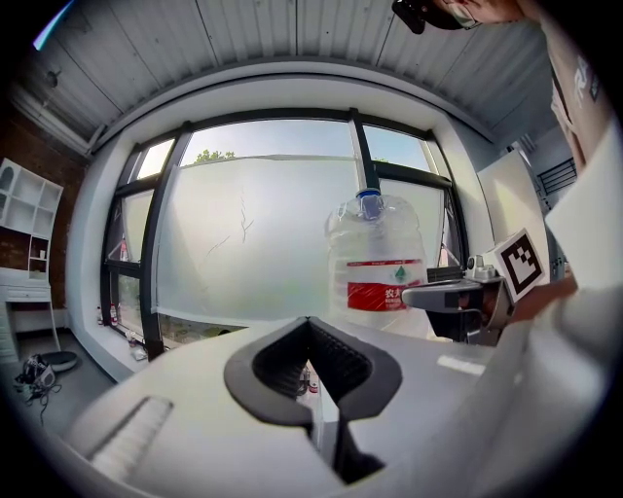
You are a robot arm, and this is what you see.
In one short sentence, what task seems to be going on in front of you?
A gripper with a square marker on it seems to be reaching for or handling the large plastic bottle.
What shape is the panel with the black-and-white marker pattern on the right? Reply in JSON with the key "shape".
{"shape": "square"}
So how far is the jug at pixel (379, 265) from point (301, 290)?
70.6 cm
What is the distance between the camera and point (408, 171)?
98.8 cm
point (340, 258) further from lens than point (200, 153)
Yes or no?
No
depth of the jug at pixel (379, 265)
27.0 cm
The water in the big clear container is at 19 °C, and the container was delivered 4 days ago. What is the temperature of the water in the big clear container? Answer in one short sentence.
The water is at 19 °C.
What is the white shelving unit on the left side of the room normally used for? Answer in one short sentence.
It is normally used for storing or displaying things.
